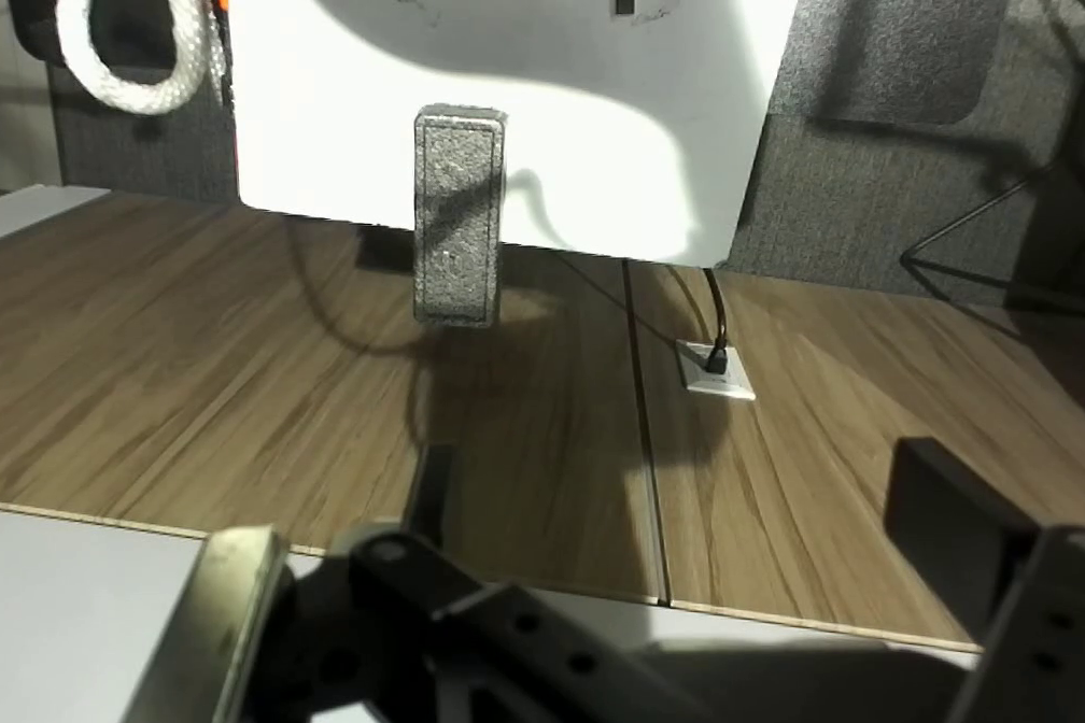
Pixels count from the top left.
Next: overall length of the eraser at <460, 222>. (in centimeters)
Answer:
Approximately 12.2 centimeters.
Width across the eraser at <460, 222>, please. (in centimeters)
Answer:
Close to 4.7 centimeters.
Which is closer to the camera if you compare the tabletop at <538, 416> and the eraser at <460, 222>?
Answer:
The eraser, I think.
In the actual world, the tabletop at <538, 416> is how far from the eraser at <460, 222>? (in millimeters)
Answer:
Estimated: 412 millimeters.
